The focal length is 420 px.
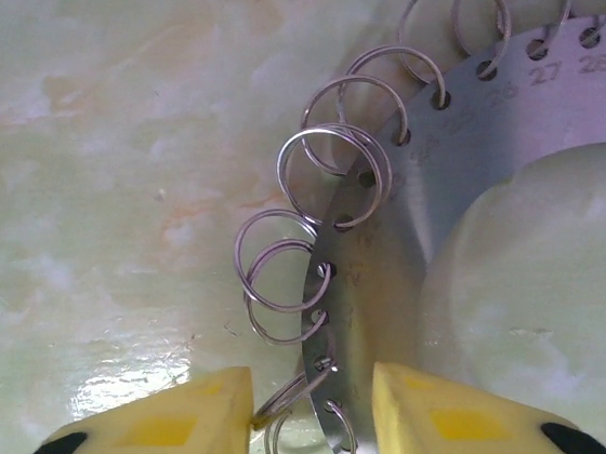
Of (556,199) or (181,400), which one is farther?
(556,199)

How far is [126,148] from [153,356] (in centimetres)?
5.1

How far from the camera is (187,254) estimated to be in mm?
101

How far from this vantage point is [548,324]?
0.340 ft

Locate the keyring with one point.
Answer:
[389,231]

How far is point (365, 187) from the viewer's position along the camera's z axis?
0.096m

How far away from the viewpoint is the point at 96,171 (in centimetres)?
9.8

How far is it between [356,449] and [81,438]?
7.0 centimetres

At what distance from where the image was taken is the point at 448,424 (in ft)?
0.231

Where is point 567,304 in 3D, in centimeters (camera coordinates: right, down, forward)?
(6.5, 1.9, 10.3)

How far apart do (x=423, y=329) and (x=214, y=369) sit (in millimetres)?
53

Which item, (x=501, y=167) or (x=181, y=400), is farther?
(x=501, y=167)

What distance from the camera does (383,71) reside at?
0.095 m

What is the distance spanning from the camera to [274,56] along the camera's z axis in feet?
0.309

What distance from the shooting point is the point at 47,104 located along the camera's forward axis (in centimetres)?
9.6

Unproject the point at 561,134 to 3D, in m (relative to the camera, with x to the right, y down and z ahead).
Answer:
(0.060, -0.021, 0.096)

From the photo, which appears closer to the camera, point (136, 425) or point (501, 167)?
point (136, 425)

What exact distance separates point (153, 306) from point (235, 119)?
0.161 ft
